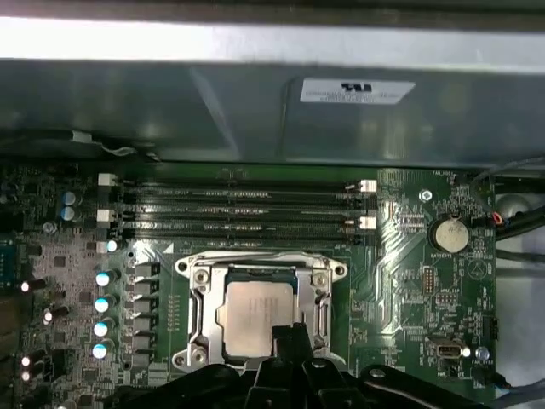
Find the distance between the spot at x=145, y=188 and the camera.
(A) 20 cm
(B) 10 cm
A
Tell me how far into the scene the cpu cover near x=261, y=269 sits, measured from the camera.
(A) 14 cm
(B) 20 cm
B
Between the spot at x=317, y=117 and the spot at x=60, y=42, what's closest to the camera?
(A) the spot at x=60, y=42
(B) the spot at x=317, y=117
A
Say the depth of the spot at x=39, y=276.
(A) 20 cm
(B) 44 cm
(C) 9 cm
A
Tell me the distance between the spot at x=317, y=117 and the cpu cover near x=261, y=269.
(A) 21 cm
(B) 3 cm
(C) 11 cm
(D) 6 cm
C
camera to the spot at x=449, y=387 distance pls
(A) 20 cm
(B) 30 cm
A
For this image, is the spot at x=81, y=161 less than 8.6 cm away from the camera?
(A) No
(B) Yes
A
